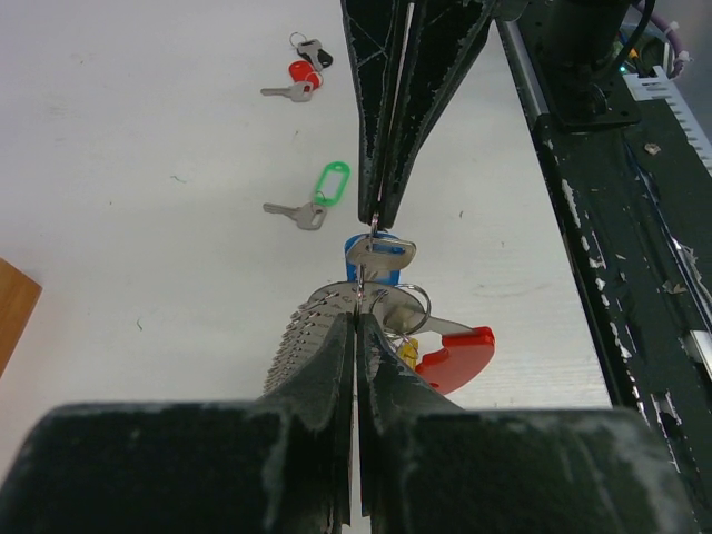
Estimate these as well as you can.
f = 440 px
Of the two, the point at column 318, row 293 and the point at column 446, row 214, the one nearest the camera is the point at column 318, row 293.
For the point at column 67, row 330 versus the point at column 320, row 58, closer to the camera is the point at column 67, row 330.
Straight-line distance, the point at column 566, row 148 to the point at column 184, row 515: 39.3cm.
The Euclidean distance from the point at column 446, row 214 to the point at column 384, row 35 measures 23.8cm.
